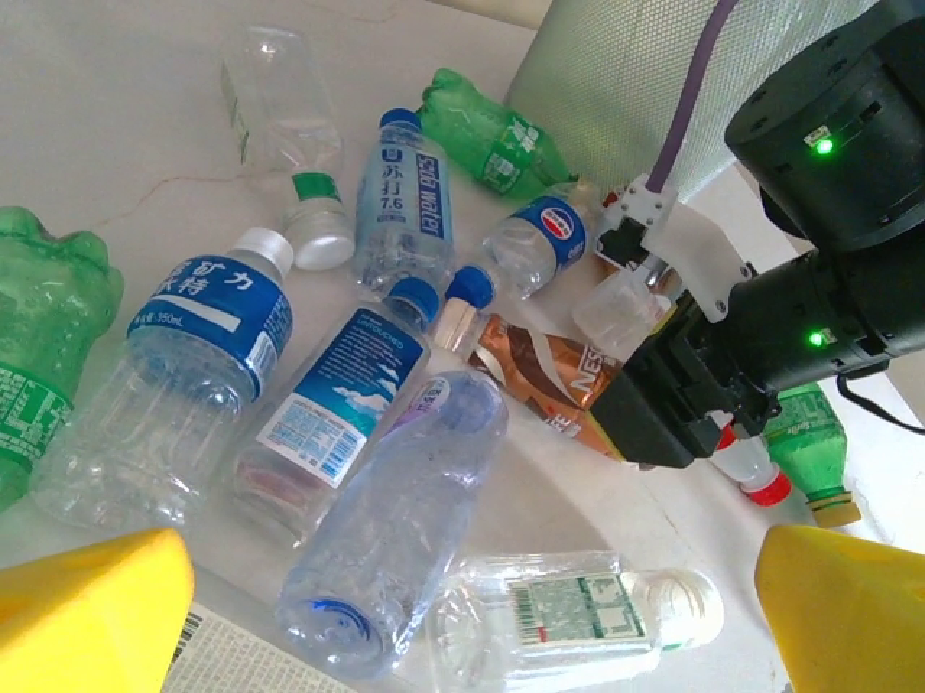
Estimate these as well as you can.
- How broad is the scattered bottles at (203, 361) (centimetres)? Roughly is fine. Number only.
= 5
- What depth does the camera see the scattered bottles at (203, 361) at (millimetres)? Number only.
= 238
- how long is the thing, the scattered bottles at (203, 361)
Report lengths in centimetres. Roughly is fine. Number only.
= 13
